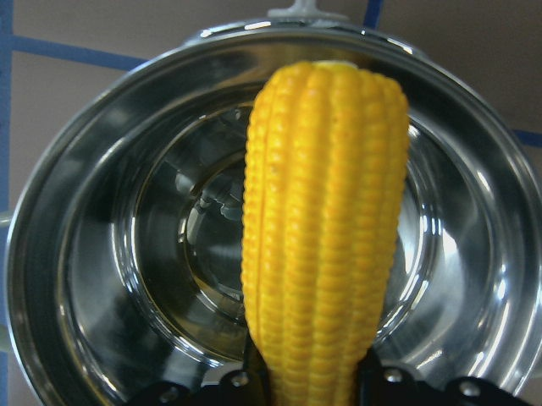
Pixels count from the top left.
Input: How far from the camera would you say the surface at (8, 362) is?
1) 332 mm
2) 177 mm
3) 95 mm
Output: 1
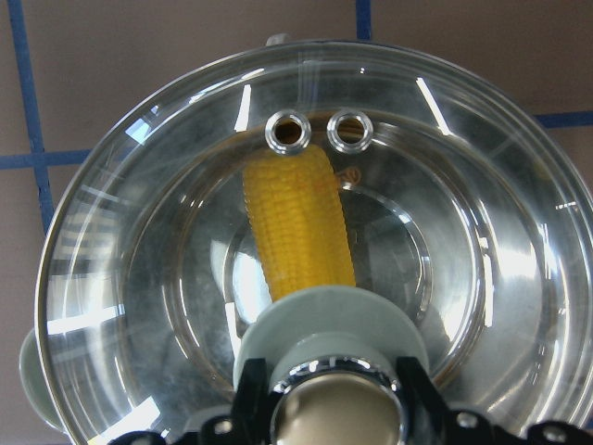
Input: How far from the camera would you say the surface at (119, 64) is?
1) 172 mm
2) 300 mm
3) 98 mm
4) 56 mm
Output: 2
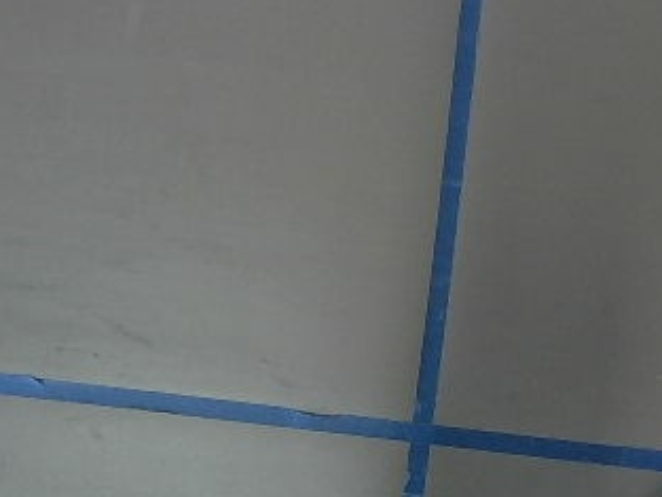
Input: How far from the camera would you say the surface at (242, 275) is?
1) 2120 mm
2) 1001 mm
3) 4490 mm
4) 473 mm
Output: 4
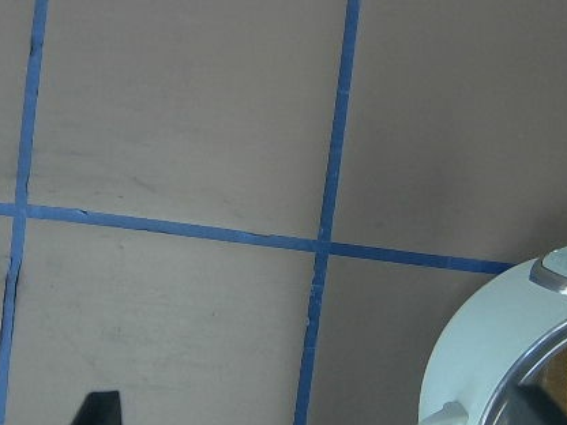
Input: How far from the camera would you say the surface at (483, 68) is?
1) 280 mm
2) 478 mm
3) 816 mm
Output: 2
